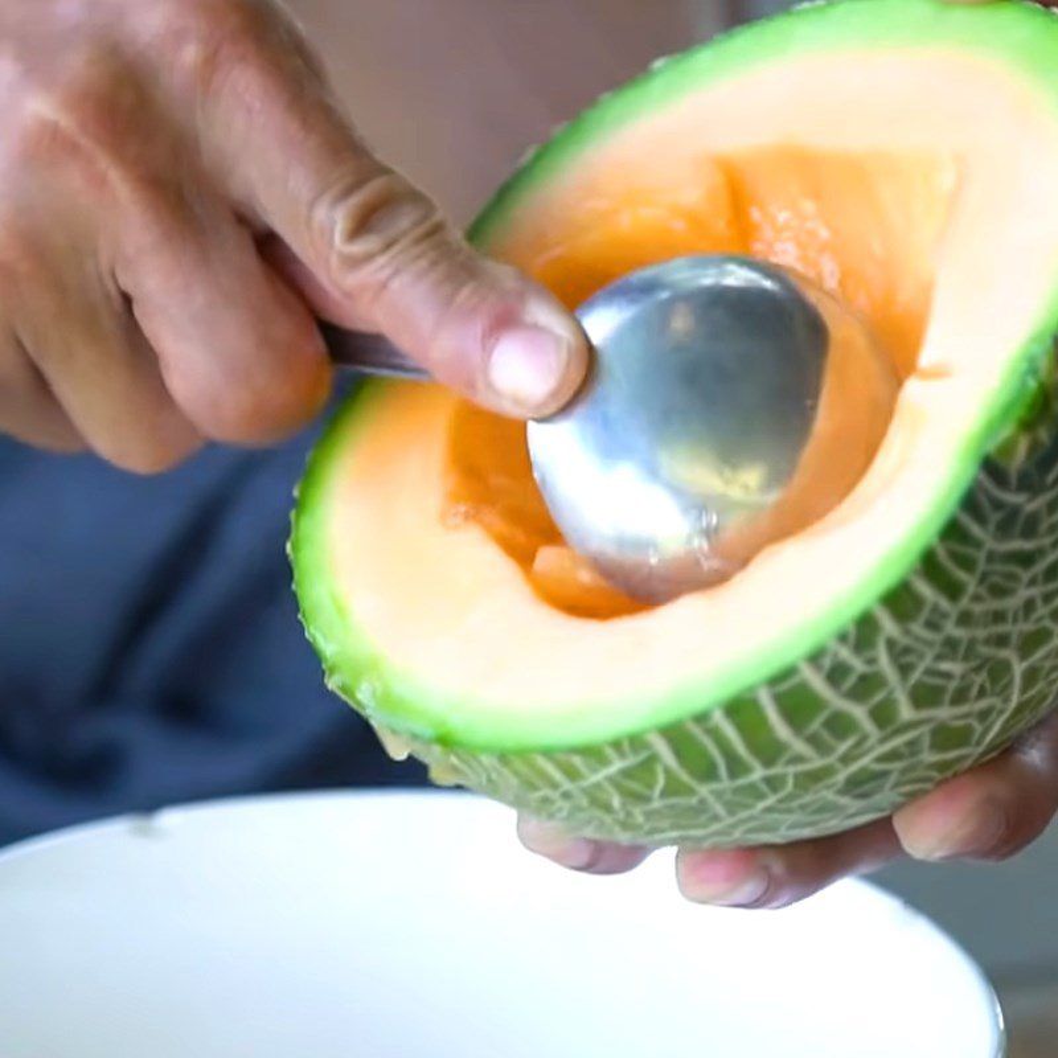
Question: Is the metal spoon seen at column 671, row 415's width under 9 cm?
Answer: Yes

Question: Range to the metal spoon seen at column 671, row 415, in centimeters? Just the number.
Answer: 45.4

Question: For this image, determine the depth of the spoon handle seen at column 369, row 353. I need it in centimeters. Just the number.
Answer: 50.8

